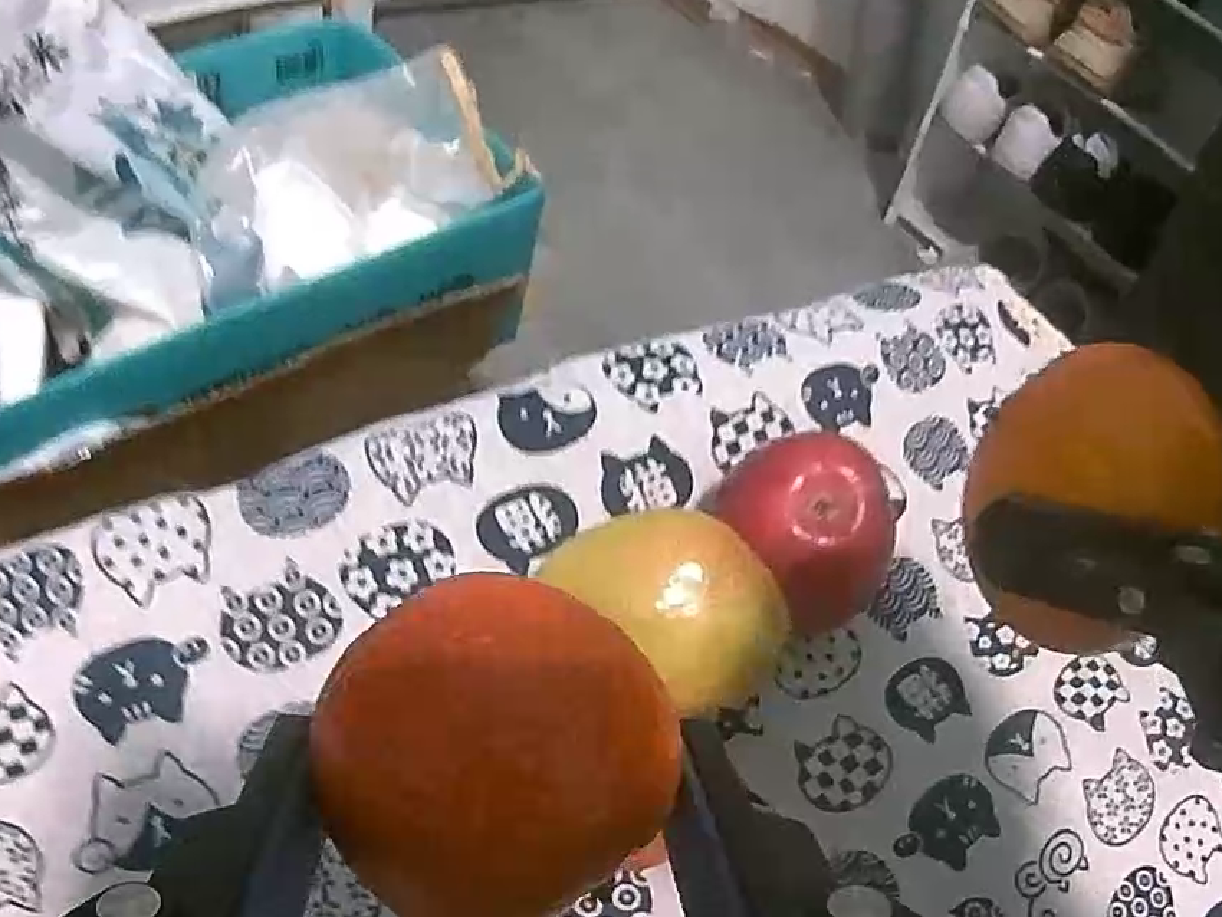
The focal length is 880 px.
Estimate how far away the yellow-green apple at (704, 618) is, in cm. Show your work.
Real size ≈ 7.0 cm
Endpoints: (604, 523), (767, 678)
Apparent size = √((767 − 604)² + (678 − 523)²) = 225 px
Depth = focal length × real size / apparent size = 880 × 7.0 / 225 = 27.4 cm
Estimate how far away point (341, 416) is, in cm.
50.6
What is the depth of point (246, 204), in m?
0.450
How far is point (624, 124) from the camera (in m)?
1.242
